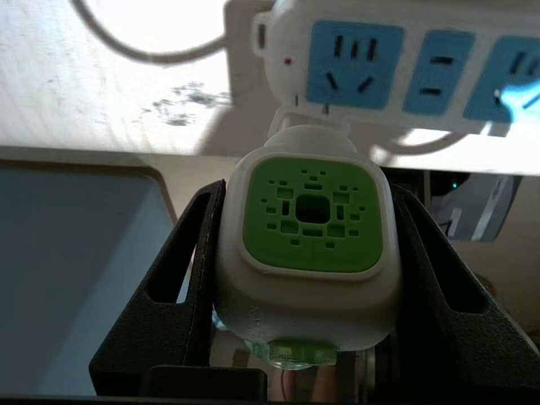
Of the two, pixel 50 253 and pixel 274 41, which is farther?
pixel 50 253

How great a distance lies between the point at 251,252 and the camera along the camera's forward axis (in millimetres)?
95

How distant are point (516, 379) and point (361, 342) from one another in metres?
0.038

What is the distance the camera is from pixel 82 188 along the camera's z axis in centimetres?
124.0

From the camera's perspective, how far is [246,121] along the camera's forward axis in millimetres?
215

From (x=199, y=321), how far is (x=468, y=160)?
0.662 feet

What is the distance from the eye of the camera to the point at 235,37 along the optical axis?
0.179 metres

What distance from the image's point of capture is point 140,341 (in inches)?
3.00

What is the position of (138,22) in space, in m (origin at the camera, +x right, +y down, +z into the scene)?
(-0.064, -0.088, 0.179)

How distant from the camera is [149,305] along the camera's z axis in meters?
0.084

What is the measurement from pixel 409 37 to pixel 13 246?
1.242 meters

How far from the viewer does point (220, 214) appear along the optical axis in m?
0.116

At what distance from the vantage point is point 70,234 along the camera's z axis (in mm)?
1103

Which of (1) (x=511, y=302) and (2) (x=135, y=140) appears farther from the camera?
(1) (x=511, y=302)

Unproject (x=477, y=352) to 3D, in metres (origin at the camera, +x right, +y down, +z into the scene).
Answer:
(0.042, 0.030, 0.072)

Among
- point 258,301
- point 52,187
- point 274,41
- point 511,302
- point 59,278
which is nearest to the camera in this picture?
point 258,301

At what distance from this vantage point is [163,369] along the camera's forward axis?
6.4 cm

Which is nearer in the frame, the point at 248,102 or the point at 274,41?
the point at 274,41

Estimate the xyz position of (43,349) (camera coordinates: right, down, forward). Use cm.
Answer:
(-54.7, 35.6, 87.2)

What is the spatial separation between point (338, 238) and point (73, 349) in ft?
3.392

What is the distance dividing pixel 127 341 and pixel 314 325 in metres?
0.045

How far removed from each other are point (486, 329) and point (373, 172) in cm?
5.2

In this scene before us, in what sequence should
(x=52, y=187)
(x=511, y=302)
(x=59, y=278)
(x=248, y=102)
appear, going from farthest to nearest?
(x=511, y=302)
(x=52, y=187)
(x=59, y=278)
(x=248, y=102)
